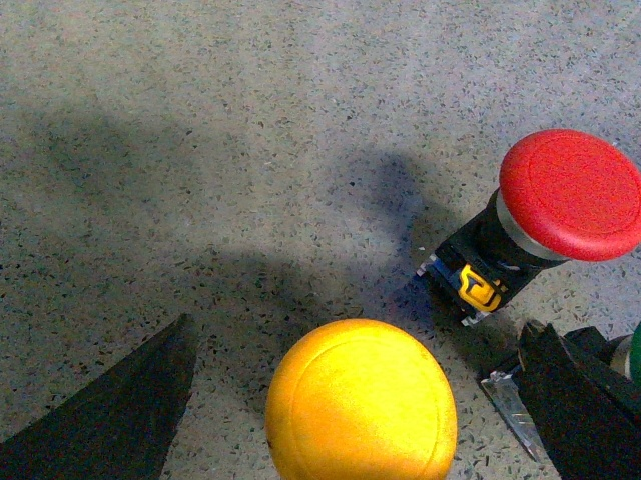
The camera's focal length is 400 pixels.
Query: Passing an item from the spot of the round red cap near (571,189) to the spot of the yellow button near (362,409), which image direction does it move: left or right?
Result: left
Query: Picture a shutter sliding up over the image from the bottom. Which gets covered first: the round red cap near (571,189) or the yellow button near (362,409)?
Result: the yellow button
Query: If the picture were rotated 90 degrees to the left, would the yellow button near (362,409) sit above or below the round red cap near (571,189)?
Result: below
